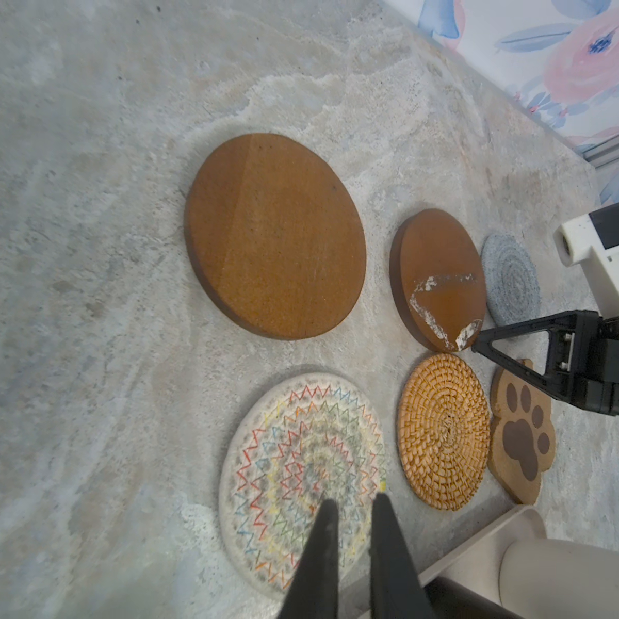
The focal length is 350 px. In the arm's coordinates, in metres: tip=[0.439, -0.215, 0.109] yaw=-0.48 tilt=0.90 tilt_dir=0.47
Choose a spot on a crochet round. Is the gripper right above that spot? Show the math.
Crochet round: at (302, 472)
Where the gripper would land: (236, 471)
Offset right in the picture ≈ 0.036 m
Offset up in the picture ≈ -0.005 m
Picture right, in the arm's axes = (cos(yaw), sin(yaw)) = (cos(-0.48), sin(-0.48)) = (0.887, -0.462)
Picture up, in the arm's axes = (-sin(yaw), cos(yaw)) = (0.462, 0.887)
Move = offset right * picture right + offset up * picture up = 0.036 * (0.887, -0.462) + (-0.005) * (0.462, 0.887) = (0.030, -0.021) m
Target = tip + move = (0.439, -0.215) + (0.030, -0.021) = (0.469, -0.236) m
Distance to move = sqrt(0.030^2 + (-0.021)^2) = 0.037 m
Lined up (within 0.02 m)? 0.037 >= 0.02, so no
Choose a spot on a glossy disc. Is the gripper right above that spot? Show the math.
Glossy disc: at (438, 279)
Where the gripper would land: (236, 471)
Offset right in the picture ≈ 0.148 m
Offset up in the picture ≈ 0.115 m
Picture right, in the arm's axes = (cos(yaw), sin(yaw)) = (cos(-0.48), sin(-0.48)) = (0.887, -0.462)
Picture up, in the arm's axes = (-sin(yaw), cos(yaw)) = (0.462, 0.887)
Move = offset right * picture right + offset up * picture up = 0.148 * (0.887, -0.462) + 0.115 * (0.462, 0.887) = (0.184, 0.034) m
Target = tip + move = (0.439, -0.215) + (0.184, 0.034) = (0.623, -0.181) m
Distance to move = sqrt(0.184^2 + 0.034^2) = 0.187 m
Lined up (within 0.02 m)? 0.187 >= 0.02, so no
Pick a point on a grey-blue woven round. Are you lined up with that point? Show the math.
Grey-blue woven round: at (510, 279)
Where the gripper would land: (236, 471)
Offset right in the picture ≈ 0.271 m
Offset up in the picture ≈ 0.141 m
Picture right, in the arm's axes = (cos(yaw), sin(yaw)) = (cos(-0.48), sin(-0.48)) = (0.887, -0.462)
Picture up, in the arm's axes = (-sin(yaw), cos(yaw)) = (0.462, 0.887)
Move = offset right * picture right + offset up * picture up = 0.271 * (0.887, -0.462) + 0.141 * (0.462, 0.887) = (0.306, 0.000) m
Target = tip + move = (0.439, -0.215) + (0.306, 0.000) = (0.745, -0.215) m
Distance to move = sqrt(0.306^2 + 0.000^2) = 0.306 m
Lined up (within 0.02 m)? 0.306 >= 0.02, so no
